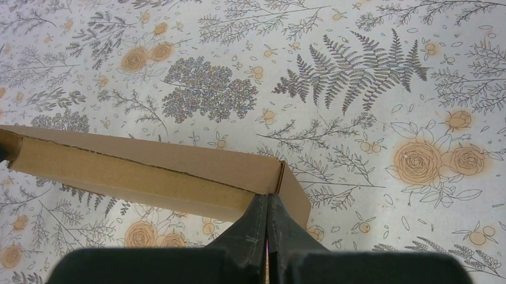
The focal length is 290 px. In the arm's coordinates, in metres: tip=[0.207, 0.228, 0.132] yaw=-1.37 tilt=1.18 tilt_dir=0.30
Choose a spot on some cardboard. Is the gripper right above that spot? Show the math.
Cardboard: at (204, 182)
Where the gripper would land: (303, 224)
Error right in the picture ≈ -0.035 m
Error up in the picture ≈ 0.011 m
Picture right, in the arm's axes = (cos(yaw), sin(yaw)) = (cos(-1.37), sin(-1.37)) = (0.199, -0.980)
Picture up, in the arm's axes = (-sin(yaw), cos(yaw)) = (0.980, 0.199)
Move = error right × picture right + error up × picture up = -0.035 × (0.199, -0.980) + 0.011 × (0.980, 0.199) = (0.004, 0.036) m
Goal = tip + move = (0.207, 0.228) + (0.004, 0.036) = (0.211, 0.264) m
Distance to move = √(0.004² + 0.036²) = 0.036 m
Lined up (within 0.02 m)? 0.036 ≥ 0.02, so no
